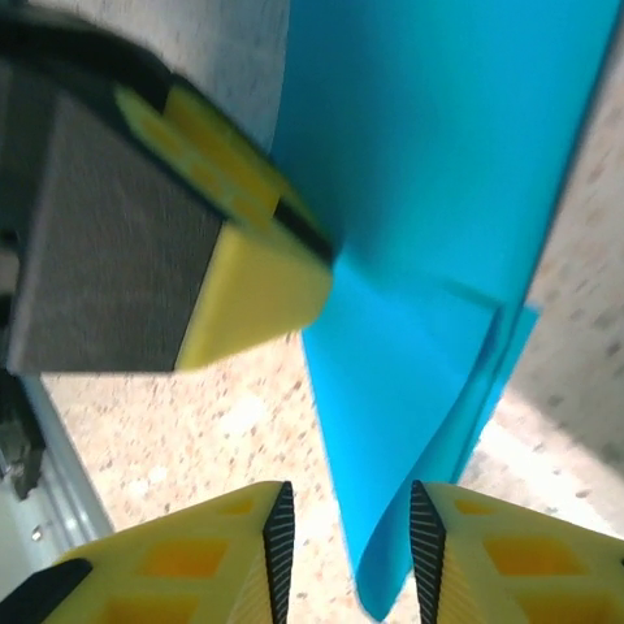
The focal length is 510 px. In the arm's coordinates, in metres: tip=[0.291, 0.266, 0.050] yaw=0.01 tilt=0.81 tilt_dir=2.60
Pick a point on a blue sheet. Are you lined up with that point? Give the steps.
Blue sheet: at (430, 116)
Spot straight below the gripper: (465, 449)
Error right in the image: about -0.009 m
Error up in the image: about 0.081 m
Image right, in the arm's axes = (cos(yaw), sin(yaw)) = (cos(0.01), sin(0.01)) = (1.000, 0.010)
Image up, in the arm's axes = (-sin(yaw), cos(yaw)) = (-0.010, 1.000)
Move = error right * image right + error up * image up = -0.009 * (1.000, 0.010) + 0.081 * (-0.010, 1.000) = (-0.010, 0.081) m
Target = tip + move = (0.291, 0.266) + (-0.010, 0.081) = (0.281, 0.347) m
Length of the move = sqrt((-0.010)^2 + 0.081^2) = 0.082 m
Lined up (within 0.02 m)? 0.082 >= 0.02, so no
